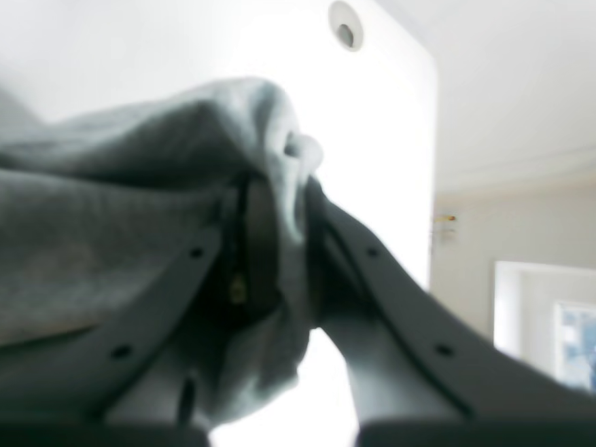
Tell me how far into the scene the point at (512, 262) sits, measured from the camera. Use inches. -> 52.2 inches
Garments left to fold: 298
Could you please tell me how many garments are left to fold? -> 298 garments.
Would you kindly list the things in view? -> I can see a grey-green cloth, dark gripper fingers, a white table with a round hole fitting, a pale floor and a white-framed object.
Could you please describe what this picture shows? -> A dark gripper holds a piece of grey-green cloth over a white table, with a pale floor and a white-framed object blurred in the background.
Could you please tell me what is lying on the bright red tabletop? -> The tabletop is white, with cloth over it.
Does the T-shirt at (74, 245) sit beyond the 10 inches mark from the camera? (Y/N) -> N
